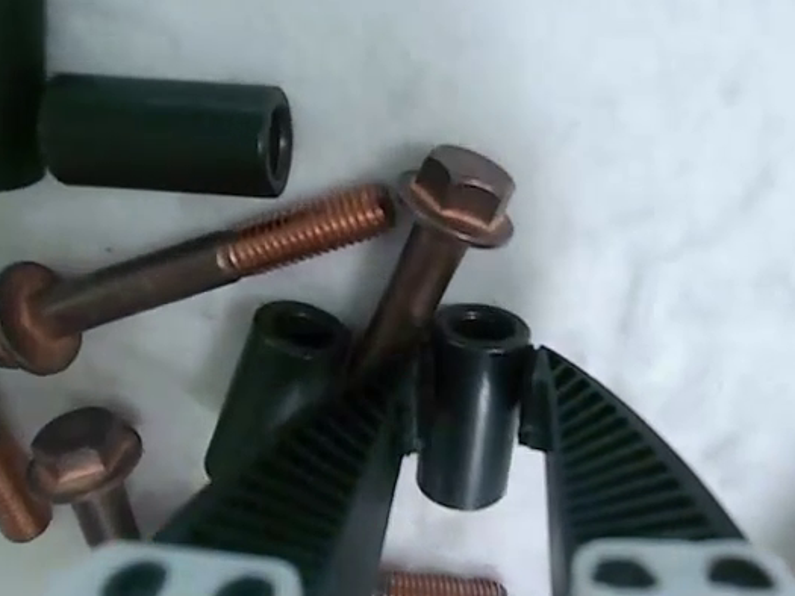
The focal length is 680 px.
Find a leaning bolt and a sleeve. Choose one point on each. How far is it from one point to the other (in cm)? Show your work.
Leaning bolt: pixel (414, 279), depth: about 11.5 cm
Sleeve: pixel (474, 422), depth: about 11.7 cm
Difference in the image plane: about 2.7 cm
Depth difference = 11.7 - 11.5 = 0.2 cm
Straight-line distance = sqrt(difference in the image plane^2 + depth difference^2) = sqrt(2.7^2 + 0.2^2) = 2.7 cm
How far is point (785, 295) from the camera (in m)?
0.122
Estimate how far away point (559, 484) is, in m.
0.092
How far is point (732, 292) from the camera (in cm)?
12.2
